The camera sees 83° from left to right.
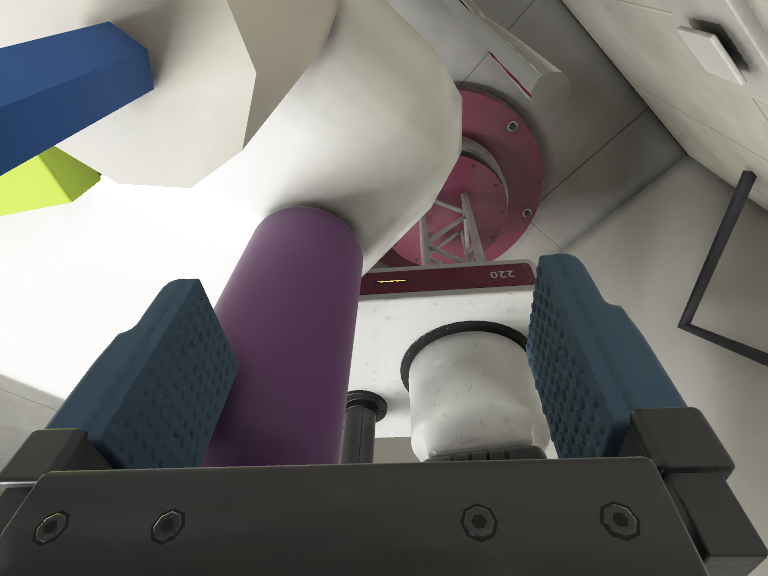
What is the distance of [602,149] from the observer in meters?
1.152

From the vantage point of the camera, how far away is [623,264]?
113.1cm

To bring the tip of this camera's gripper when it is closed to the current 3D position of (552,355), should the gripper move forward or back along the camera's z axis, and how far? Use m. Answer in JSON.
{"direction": "back", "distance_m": 0.025}

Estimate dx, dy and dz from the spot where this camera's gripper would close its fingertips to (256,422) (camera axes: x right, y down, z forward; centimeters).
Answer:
(-3.8, 3.5, 1.0)

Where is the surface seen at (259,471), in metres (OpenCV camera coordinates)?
(-0.019, 0.028, 0.066)

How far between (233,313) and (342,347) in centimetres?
4.9

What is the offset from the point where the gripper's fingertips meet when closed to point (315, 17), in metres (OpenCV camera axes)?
(-0.022, -0.109, 0.029)

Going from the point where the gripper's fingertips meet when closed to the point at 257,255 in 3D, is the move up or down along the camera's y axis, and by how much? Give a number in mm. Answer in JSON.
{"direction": "up", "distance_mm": 25}

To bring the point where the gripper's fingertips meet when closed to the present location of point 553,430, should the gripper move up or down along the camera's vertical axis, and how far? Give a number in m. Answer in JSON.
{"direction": "down", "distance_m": 0.027}

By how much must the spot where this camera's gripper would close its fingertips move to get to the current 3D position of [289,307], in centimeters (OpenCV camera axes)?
(-3.7, 0.0, 5.4)

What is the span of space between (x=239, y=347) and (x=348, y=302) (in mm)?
68

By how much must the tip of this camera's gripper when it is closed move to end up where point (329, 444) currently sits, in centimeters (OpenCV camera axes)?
(-1.6, 4.8, 2.6)

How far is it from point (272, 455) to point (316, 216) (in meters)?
0.144

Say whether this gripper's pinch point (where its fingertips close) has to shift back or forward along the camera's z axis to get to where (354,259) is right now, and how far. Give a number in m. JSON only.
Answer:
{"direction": "forward", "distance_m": 0.117}

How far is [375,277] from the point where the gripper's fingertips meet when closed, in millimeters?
505

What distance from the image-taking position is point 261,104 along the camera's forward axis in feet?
0.361

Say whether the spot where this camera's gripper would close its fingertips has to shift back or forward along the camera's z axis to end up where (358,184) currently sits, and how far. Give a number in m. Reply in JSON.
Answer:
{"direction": "forward", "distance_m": 0.119}

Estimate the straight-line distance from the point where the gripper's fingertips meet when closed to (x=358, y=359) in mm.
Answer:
549

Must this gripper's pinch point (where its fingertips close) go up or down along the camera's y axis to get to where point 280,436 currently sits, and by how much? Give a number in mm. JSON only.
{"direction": "down", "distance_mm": 40}

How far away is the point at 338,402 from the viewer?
0.175 m
